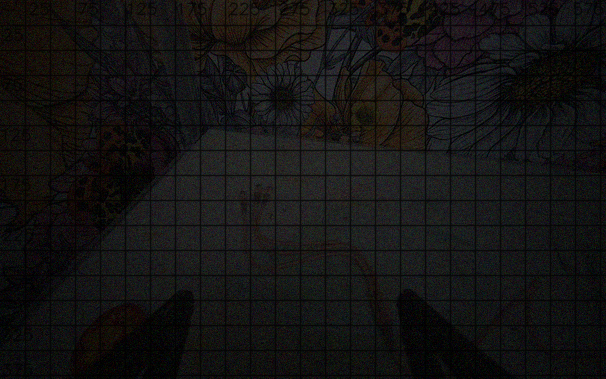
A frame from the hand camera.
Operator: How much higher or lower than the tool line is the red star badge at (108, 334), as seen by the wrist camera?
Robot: 3.6 in down
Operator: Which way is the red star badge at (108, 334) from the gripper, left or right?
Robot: left
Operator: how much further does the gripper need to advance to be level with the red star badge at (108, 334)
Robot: approx. 1.7 in
